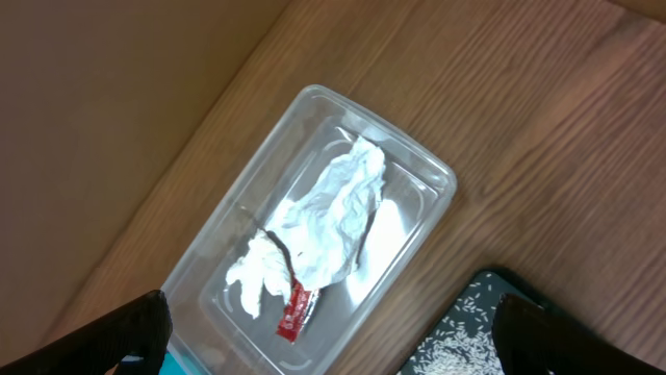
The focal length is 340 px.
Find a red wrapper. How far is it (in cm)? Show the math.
Pixel: (299, 308)
Edge pixels: (288, 340), (305, 290)
Apparent span = √((305 − 288)² + (340 − 290)²) = 53 px
Real span ≈ 5.8 cm
Depth = focal length × real span ÷ apparent span = 340 × 5.8 ÷ 53 = 37.2 cm
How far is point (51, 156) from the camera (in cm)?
37.7
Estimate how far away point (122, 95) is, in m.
0.40
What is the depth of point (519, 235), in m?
0.36
